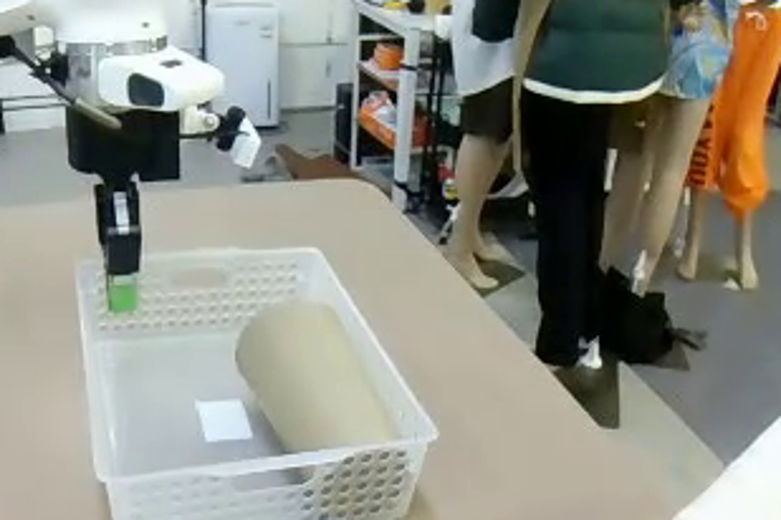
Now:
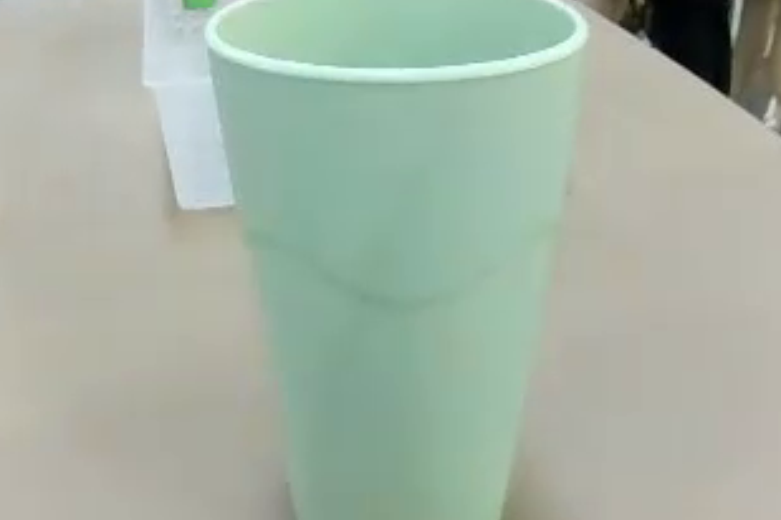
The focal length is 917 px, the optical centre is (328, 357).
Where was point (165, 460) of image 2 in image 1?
out of view
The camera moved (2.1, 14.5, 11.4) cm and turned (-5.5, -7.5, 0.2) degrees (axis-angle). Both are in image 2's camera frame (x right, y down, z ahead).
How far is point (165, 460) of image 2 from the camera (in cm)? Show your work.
In image 1: out of view, so can't triangulate
Depth by eye ≈ 31.5 cm
